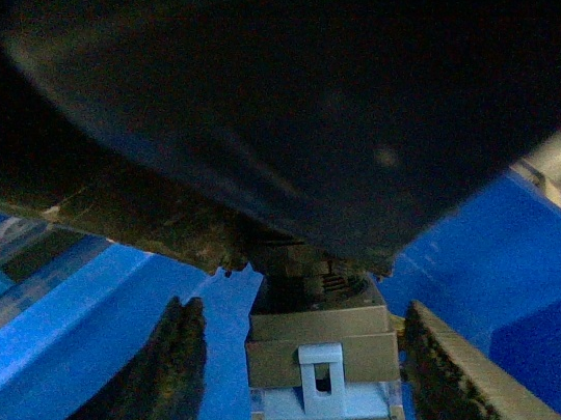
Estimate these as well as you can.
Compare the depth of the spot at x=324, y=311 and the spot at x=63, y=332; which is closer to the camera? the spot at x=324, y=311
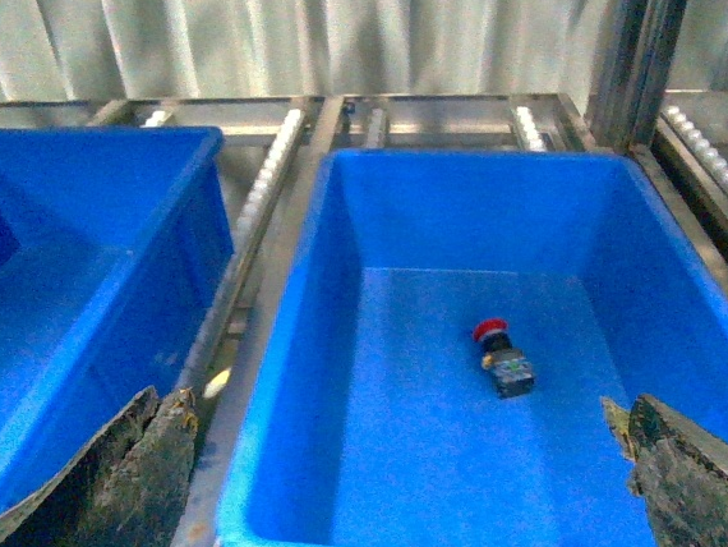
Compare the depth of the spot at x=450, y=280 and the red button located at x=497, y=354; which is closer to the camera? the red button located at x=497, y=354
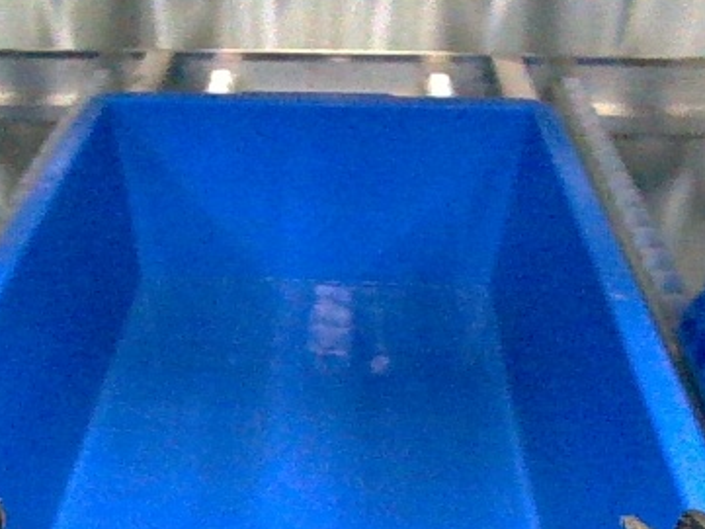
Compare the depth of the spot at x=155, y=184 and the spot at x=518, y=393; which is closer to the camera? the spot at x=518, y=393
